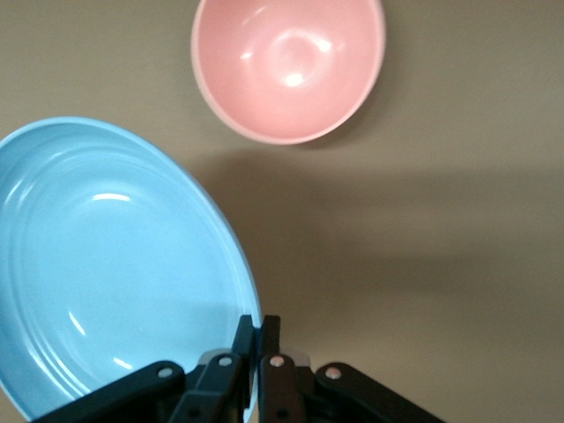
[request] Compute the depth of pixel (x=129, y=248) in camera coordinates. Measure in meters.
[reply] 0.171 meters.
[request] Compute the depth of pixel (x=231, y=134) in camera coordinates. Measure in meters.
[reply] 0.313 meters.
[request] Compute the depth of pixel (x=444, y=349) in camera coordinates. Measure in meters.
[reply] 0.327 meters.
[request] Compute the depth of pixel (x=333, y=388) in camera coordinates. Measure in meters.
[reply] 0.102 meters.
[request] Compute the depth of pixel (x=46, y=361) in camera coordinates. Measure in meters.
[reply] 0.188 meters.
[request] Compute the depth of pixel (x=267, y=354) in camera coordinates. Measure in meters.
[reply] 0.123 meters.
